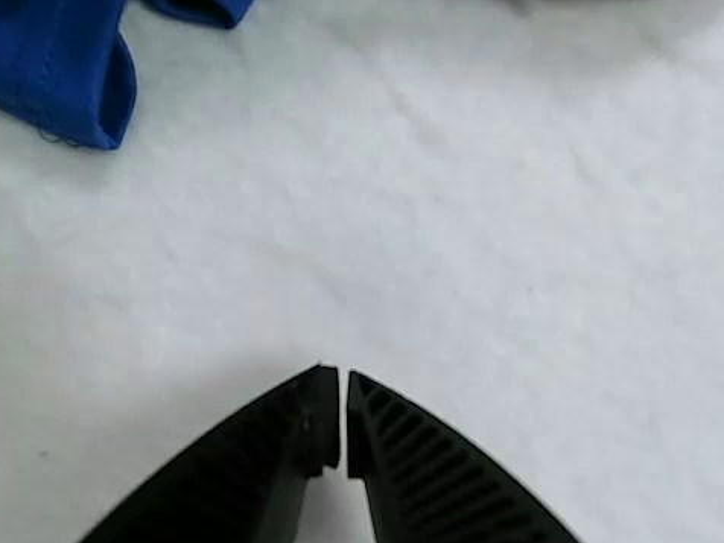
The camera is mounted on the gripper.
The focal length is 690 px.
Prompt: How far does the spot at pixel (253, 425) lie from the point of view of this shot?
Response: It's about 0.11 meters away.

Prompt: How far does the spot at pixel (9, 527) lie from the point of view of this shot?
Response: It's about 0.15 meters away.

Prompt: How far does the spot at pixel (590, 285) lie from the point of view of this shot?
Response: It's about 0.14 meters away.

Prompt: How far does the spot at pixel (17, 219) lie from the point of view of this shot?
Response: It's about 0.16 meters away.

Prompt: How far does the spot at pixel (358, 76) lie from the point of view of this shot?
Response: It's about 0.15 meters away.

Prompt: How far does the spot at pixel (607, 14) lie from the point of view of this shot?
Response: It's about 0.15 meters away.

